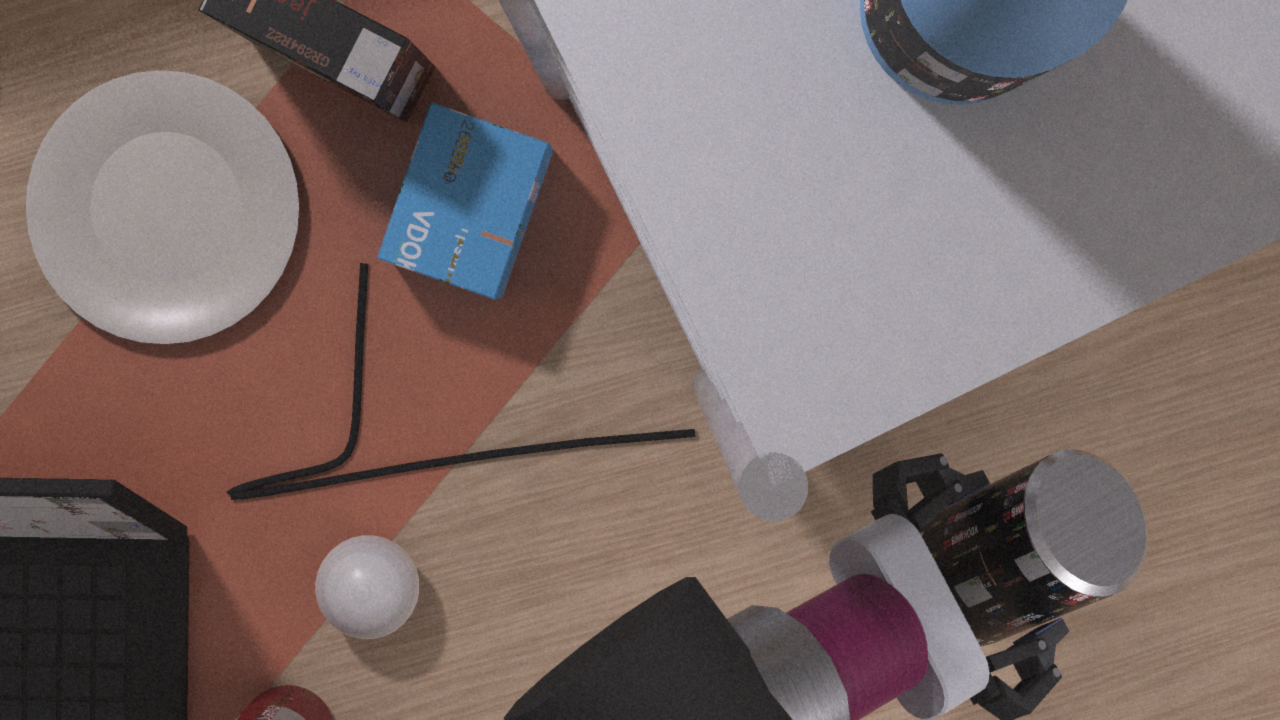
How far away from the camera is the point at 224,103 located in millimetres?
1393

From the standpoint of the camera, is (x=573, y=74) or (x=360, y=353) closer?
(x=573, y=74)

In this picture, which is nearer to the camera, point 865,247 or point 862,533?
point 865,247

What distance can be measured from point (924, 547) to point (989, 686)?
7.5 cm

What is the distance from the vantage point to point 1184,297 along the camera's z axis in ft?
4.628

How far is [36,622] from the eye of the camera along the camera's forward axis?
1.404m

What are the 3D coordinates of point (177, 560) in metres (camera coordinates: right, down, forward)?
(-0.257, 0.111, 1.403)

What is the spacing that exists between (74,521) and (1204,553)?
62.0 cm

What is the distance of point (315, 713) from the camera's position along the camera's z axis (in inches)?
54.18

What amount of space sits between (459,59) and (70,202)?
9.04 inches

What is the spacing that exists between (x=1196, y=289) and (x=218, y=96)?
0.554 meters

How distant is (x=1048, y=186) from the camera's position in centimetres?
72.8

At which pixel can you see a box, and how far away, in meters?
[465, 201], 1.336 meters

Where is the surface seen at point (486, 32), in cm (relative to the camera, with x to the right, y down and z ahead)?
(-8.5, -18.2, 140.5)

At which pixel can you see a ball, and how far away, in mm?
[367, 587], 1359 mm

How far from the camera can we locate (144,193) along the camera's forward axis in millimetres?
1404

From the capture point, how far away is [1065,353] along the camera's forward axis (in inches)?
55.58

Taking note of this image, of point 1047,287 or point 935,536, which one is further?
point 935,536

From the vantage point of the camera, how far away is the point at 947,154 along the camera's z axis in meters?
0.728
